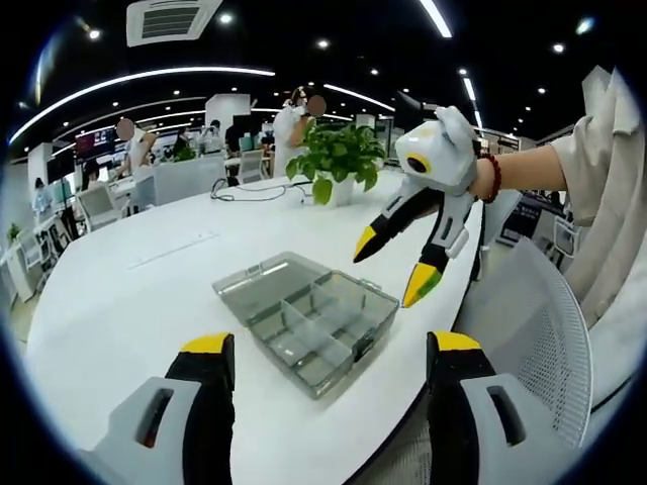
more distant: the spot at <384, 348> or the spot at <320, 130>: the spot at <320, 130>
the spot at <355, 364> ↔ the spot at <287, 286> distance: 15 centimeters
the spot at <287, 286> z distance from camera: 31 centimeters
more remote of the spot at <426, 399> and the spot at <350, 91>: the spot at <350, 91>
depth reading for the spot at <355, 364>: 22 centimeters
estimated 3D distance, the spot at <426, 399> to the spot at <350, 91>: 602 centimeters
